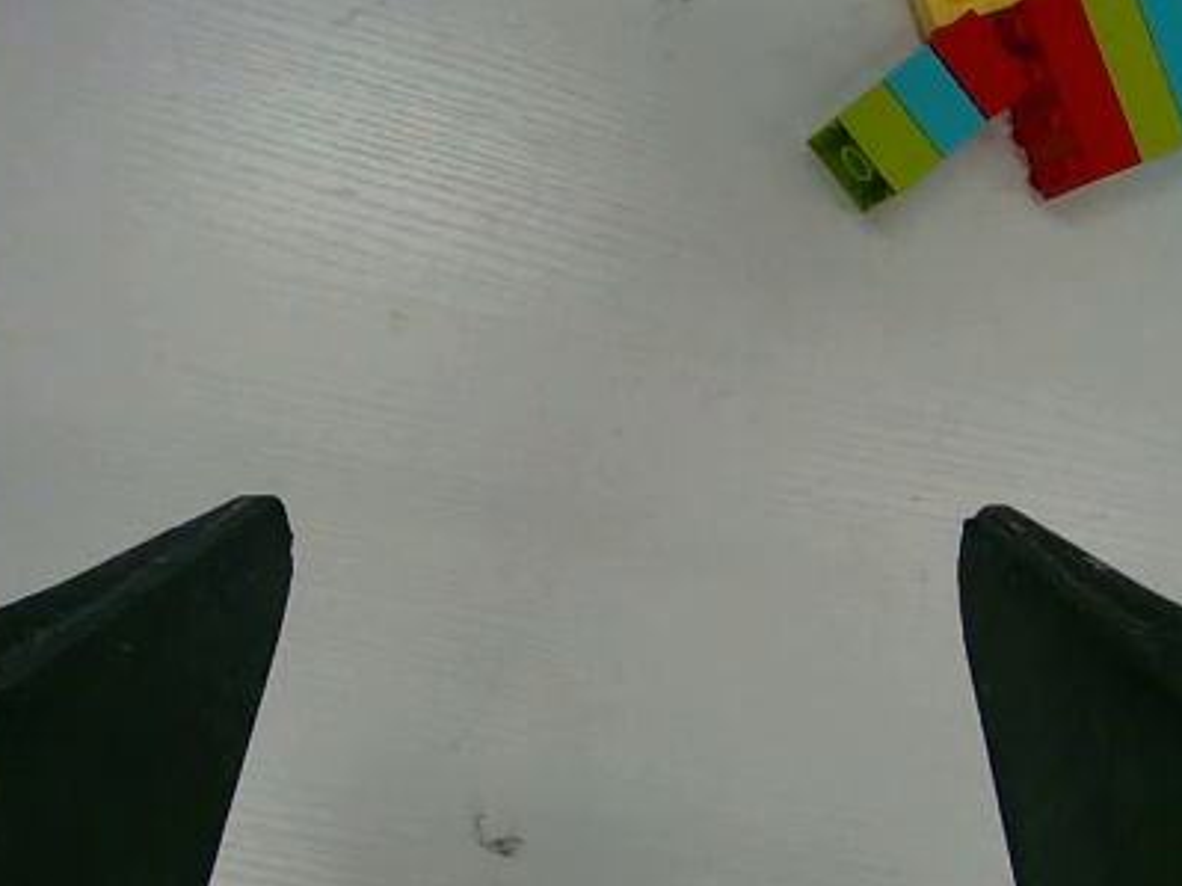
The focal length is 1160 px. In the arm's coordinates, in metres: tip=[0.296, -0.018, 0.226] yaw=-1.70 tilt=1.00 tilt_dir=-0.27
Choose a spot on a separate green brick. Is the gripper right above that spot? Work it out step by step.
Separate green brick: at (1133, 63)
Spot straight below the gripper: (488, 517)
Gap right in the picture ≈ 0.197 m
Gap up in the picture ≈ 0.146 m
Picture right, in the arm's axes = (cos(yaw), sin(yaw)) = (cos(-1.70), sin(-1.70)) = (-0.129, -0.992)
Picture up, in the arm's axes = (-sin(yaw), cos(yaw)) = (0.992, -0.129)
Move = gap right × picture right + gap up × picture up = 0.197 × (-0.129, -0.992) + 0.146 × (0.992, -0.129) = (0.119, -0.214) m
Goal = tip + move = (0.296, -0.018) + (0.119, -0.214) = (0.415, -0.232) m
Distance to move = √(0.119² + (-0.214)²) = 0.245 m
Lined up (within 0.02 m)? 0.245 ≥ 0.02, so no
